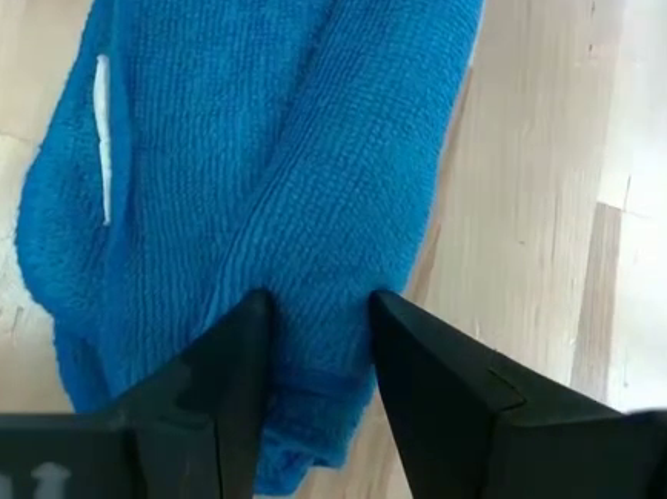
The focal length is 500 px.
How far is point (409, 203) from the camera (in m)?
0.102
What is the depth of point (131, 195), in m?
0.103
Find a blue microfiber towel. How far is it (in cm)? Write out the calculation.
Position in the image: (283, 51)
Edges: (55, 116), (422, 235)
Size in the image = sqrt((422 - 55)^2 + (235 - 116)^2) = 386 px
True size ≈ 8.3 cm
Distance = focal length * true size / size in the image = 500 * 8.3 / 386 = 10.8 cm
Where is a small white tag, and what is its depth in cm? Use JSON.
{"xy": [102, 79], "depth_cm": 10.9}
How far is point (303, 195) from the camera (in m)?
0.097
